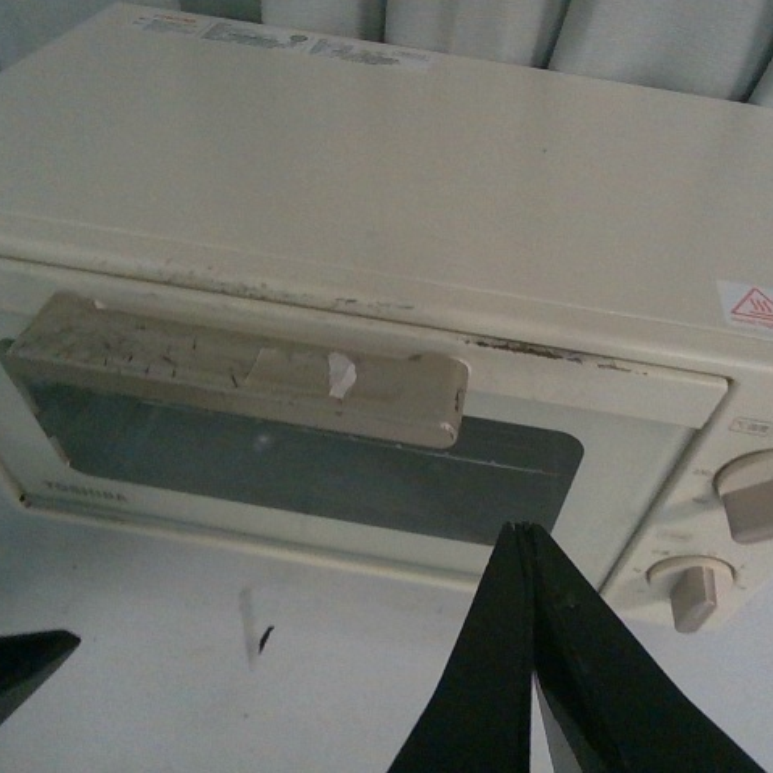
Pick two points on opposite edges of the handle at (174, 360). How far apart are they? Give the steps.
Actual span ≈ 13.5 cm
Edges: (17, 337), (464, 403)
Apparent span = √((464 - 17)² + (403 - 337)²) = 452 px
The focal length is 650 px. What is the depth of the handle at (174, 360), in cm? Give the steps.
Distance = focal length × actual span / apparent span = 650 × 13.5 / 452 = 19.4 cm
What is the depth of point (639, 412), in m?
0.207
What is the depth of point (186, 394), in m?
0.187
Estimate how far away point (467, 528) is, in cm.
28.3
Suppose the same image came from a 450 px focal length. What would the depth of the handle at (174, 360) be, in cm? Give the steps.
Distance = focal length × actual span / apparent span = 450 × 13.5 / 452 = 13.4 cm
